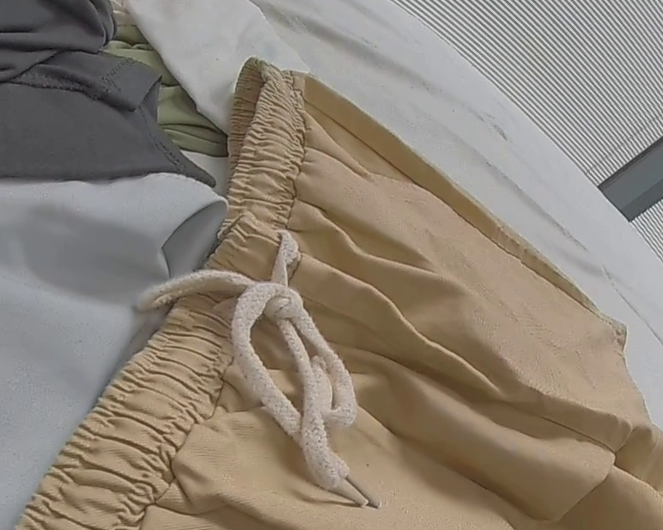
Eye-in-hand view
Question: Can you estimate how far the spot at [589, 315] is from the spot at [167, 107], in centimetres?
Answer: 42.1 centimetres

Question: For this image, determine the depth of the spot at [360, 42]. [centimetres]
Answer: 51.4 centimetres

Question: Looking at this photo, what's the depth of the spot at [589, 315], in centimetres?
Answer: 42.5 centimetres

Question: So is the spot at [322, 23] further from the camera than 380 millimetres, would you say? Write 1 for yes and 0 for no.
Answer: 1

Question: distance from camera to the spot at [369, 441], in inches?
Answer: 6.5 inches

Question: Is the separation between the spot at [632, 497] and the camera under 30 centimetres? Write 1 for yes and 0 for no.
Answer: 1

